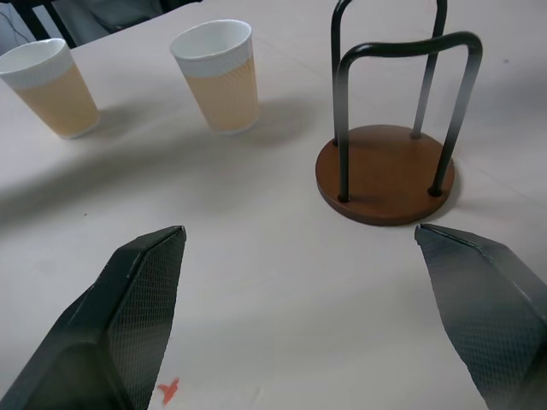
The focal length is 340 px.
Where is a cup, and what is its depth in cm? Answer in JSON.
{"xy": [40, 70], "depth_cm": 32.2}
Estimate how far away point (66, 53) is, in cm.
34.2
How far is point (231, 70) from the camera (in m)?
0.28
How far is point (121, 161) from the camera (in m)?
0.34
